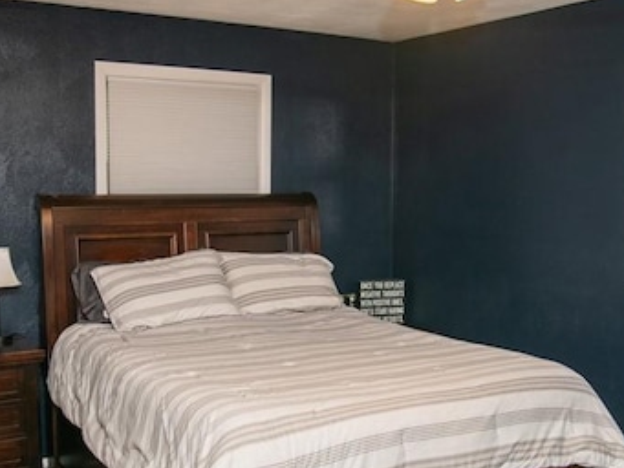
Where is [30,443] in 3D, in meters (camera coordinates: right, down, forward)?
(-1.32, 0.98, 3.83)

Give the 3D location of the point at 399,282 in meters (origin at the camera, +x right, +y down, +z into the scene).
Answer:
(0.56, 0.31, 5.16)

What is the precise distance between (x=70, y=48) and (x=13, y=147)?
59 cm

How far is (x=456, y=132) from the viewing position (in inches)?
192

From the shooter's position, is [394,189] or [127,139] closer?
[127,139]

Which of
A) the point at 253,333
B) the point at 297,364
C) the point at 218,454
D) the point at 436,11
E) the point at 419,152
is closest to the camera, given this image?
the point at 218,454

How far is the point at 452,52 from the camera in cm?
489

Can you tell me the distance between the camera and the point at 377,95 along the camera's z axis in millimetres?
5311

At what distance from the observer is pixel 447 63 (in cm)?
494

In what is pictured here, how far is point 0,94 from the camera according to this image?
4.12 m

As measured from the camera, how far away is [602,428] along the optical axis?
9.92 ft

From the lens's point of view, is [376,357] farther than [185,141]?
No

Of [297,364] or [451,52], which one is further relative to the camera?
[451,52]

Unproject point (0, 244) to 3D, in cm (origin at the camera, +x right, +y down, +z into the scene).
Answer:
(-156, 5, 413)

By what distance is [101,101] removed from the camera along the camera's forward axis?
4.37m

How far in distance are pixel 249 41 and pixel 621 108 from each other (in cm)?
211

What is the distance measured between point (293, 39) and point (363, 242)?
4.42ft

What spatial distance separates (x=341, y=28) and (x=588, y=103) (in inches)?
60.6

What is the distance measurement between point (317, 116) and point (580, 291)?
76.2 inches

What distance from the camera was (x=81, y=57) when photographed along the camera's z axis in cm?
431

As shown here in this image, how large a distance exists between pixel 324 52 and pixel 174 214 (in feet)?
4.78

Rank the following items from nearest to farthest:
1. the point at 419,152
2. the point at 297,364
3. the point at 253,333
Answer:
1. the point at 297,364
2. the point at 253,333
3. the point at 419,152

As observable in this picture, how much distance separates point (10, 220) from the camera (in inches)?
164
